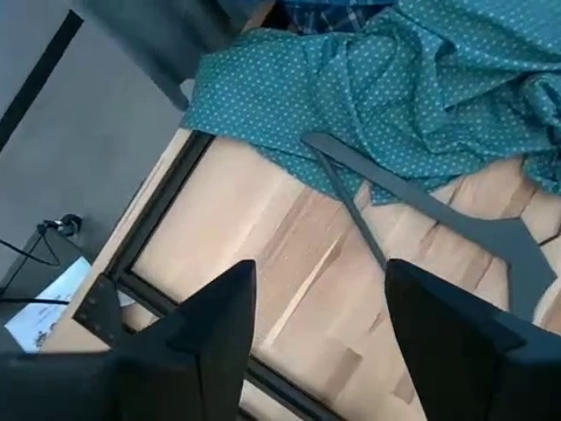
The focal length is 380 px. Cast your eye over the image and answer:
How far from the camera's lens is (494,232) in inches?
15.39

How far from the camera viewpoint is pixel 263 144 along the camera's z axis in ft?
1.395

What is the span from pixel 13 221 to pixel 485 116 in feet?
4.835

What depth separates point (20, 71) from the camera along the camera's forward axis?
1386 millimetres

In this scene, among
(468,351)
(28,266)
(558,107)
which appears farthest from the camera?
(28,266)

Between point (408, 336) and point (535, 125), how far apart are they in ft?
1.313

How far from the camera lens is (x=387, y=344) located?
0.401 metres

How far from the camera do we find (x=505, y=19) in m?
0.350

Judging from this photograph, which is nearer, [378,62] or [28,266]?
[378,62]

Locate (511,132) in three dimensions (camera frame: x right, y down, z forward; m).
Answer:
(0.245, -0.083, 0.393)

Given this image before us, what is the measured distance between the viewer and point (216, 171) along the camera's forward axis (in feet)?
1.454

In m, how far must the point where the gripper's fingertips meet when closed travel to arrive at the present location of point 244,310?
0.031

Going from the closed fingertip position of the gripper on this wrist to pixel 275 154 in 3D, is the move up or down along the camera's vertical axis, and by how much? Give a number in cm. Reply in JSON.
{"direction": "up", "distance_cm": 8.3}

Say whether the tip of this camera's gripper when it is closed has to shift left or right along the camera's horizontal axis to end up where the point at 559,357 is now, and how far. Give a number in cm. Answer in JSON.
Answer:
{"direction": "right", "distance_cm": 2.9}

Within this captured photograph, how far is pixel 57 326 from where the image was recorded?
1.441 ft

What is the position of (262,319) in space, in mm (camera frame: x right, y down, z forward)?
(-20, 122, 420)

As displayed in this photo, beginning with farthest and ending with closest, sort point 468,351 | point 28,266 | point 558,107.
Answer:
point 28,266
point 558,107
point 468,351

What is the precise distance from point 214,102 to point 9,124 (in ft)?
4.286

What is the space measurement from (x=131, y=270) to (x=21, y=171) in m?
1.178

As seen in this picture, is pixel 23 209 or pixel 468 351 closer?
pixel 468 351

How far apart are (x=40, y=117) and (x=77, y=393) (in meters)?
1.598

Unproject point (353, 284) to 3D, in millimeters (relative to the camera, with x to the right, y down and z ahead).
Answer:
(80, 81, 412)

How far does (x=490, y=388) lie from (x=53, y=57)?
166.9cm

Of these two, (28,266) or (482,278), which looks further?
(28,266)

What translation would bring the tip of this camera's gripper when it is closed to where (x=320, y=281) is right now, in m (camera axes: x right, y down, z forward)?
(0.032, 0.058, 0.308)

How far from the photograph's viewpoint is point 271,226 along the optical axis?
430 millimetres

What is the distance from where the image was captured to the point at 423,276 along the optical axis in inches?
3.61
